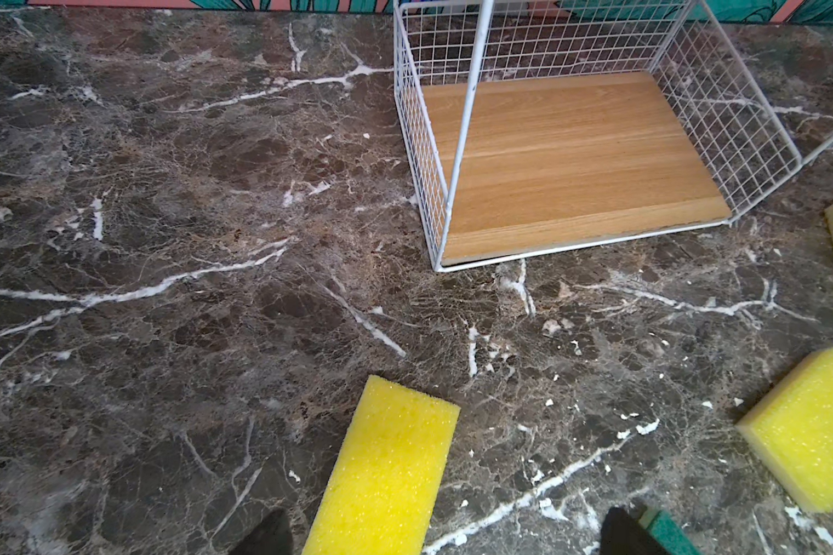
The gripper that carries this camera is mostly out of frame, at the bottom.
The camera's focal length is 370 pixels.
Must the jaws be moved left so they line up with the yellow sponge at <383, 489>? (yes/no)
yes
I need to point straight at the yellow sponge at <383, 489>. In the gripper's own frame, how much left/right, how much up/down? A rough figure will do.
1 inch to the left; 4 inches down
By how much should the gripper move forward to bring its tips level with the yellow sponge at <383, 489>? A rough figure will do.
approximately 4 inches
